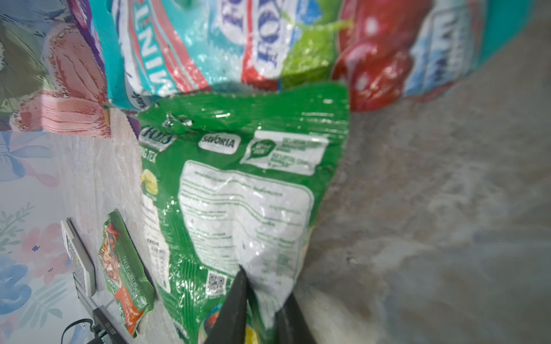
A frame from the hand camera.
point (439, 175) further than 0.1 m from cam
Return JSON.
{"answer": false}
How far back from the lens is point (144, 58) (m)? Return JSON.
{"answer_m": 0.083}
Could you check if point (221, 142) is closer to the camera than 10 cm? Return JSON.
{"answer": true}
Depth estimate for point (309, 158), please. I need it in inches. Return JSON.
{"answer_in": 2.4}
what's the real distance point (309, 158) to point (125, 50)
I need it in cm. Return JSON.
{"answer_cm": 9.7}
